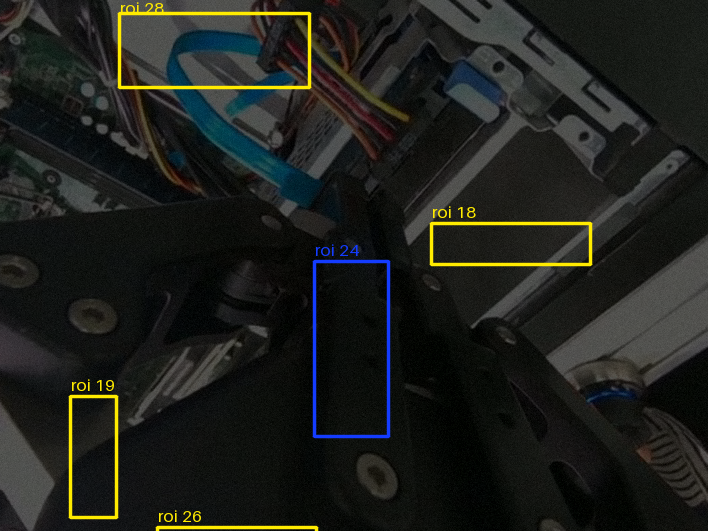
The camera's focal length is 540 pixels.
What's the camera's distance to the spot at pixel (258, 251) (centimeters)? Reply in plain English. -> I'd estimate 10.8 cm.
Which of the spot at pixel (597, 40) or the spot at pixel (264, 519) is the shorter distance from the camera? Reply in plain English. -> The spot at pixel (264, 519) is closest.
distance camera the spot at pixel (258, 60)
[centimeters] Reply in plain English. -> The camera is 15.6 cm from the spot at pixel (258, 60).
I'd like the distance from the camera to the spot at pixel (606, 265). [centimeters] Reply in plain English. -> The camera is 17.4 cm from the spot at pixel (606, 265).
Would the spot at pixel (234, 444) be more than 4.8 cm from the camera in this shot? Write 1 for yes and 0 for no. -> 1
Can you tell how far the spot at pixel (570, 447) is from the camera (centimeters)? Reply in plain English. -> I'd estimate 10.6 cm.
